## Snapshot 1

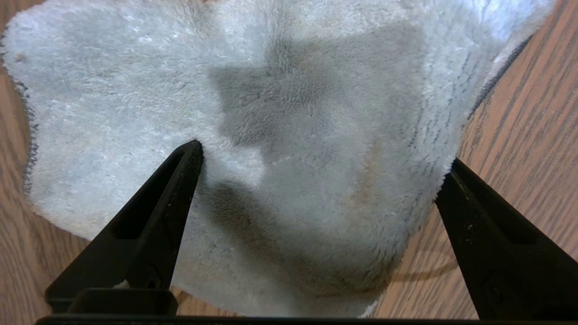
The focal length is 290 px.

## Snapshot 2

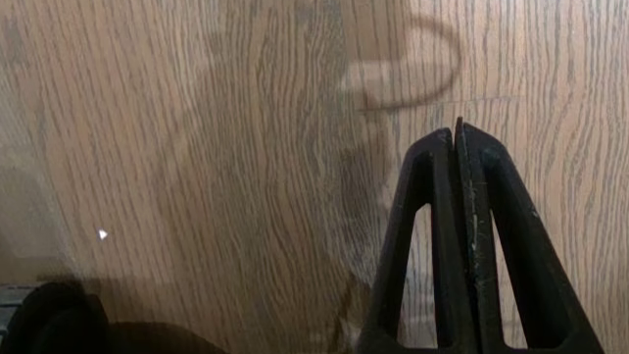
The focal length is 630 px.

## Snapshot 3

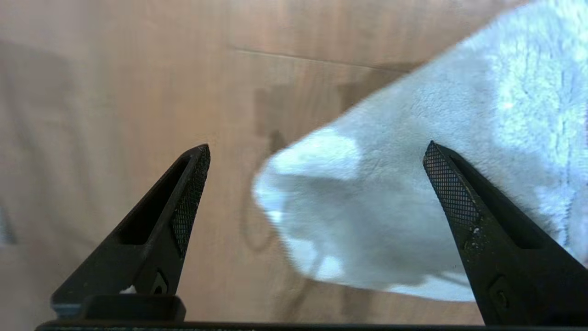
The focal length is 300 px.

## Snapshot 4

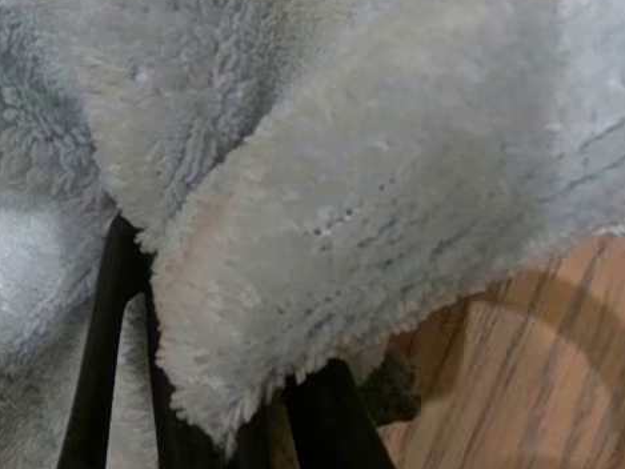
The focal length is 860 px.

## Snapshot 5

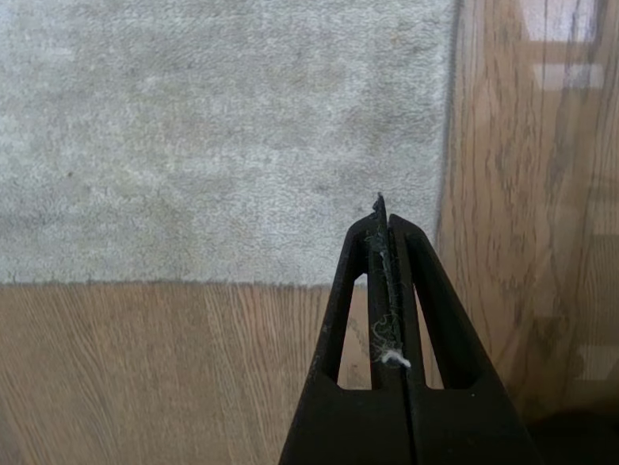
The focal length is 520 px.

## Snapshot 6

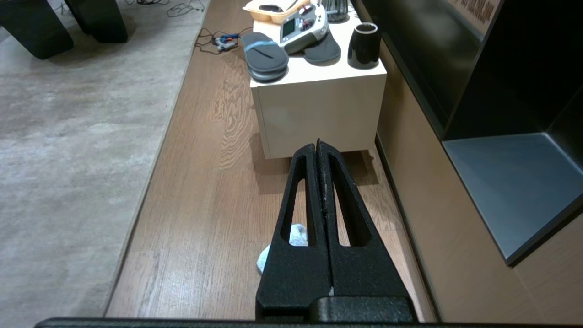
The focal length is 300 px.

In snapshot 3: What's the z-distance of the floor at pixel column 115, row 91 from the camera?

Roughly 10.3 in

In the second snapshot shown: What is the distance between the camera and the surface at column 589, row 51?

Roughly 16.6 in

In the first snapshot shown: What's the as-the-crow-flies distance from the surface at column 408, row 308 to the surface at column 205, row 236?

Roughly 5.2 in

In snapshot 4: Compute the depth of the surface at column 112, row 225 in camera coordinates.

Roughly 5.1 in

